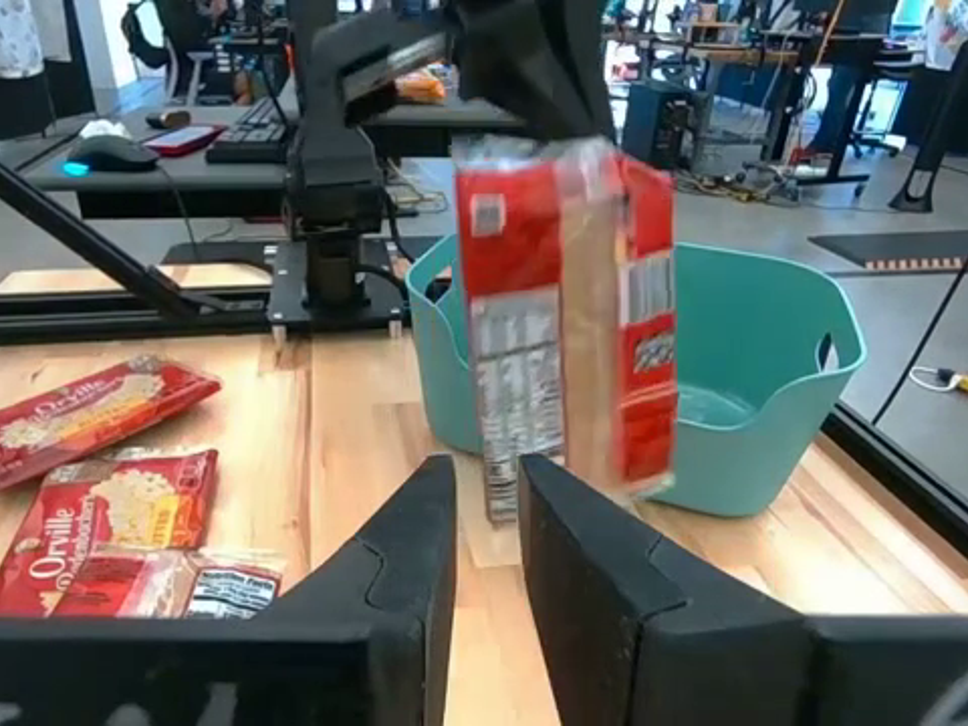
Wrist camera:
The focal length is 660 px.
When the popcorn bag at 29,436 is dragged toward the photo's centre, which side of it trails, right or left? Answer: Left
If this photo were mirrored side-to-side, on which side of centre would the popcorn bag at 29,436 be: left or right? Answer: Right
